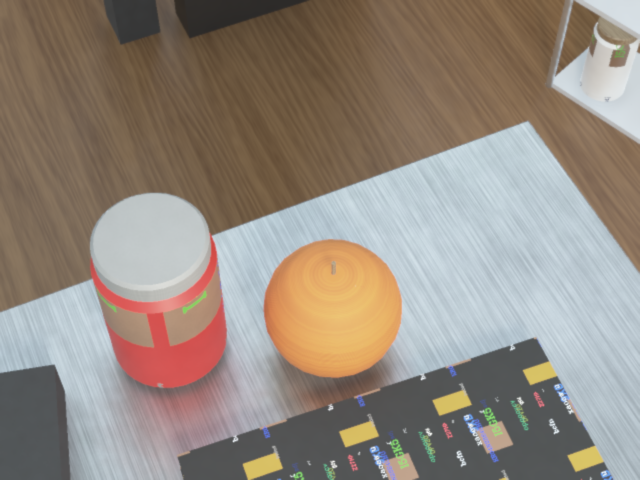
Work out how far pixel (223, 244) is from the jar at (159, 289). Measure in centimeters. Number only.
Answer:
14.8
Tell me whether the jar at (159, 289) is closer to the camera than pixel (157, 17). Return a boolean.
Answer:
true
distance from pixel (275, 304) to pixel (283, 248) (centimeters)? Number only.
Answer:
9.6
